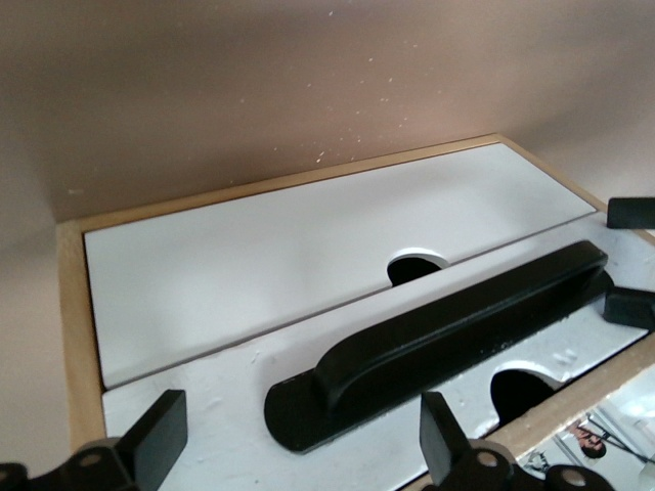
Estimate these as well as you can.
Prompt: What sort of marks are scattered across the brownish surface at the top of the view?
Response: small pale specks

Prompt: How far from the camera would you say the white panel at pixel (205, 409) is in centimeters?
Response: 17.1

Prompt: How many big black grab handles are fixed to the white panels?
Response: one

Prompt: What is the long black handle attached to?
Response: a white panel

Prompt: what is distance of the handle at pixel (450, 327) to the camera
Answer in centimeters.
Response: 18.0

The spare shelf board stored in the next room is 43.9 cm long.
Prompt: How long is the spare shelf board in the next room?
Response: 43.9 cm

